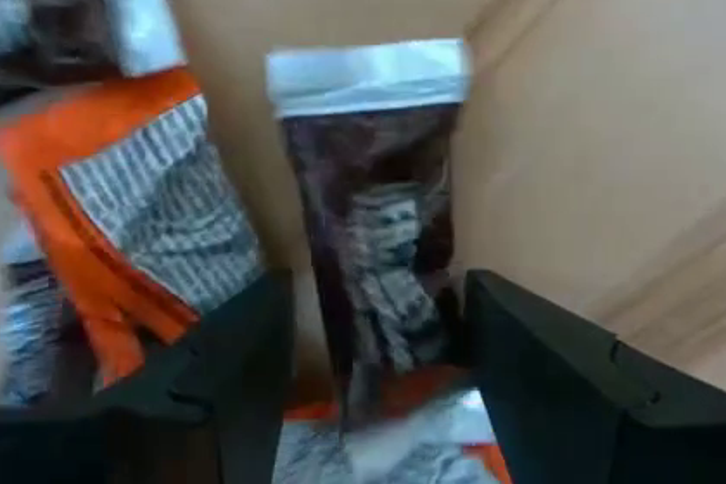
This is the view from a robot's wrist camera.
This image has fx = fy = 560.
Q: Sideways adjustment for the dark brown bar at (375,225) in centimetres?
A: 0.2 centimeters to the left to line up with the dark brown bar at (375,225).
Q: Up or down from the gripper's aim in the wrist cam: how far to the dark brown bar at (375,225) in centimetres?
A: It's 1.8 centimeters up.
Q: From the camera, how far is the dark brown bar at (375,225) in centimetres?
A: Maybe 9.6 centimeters.
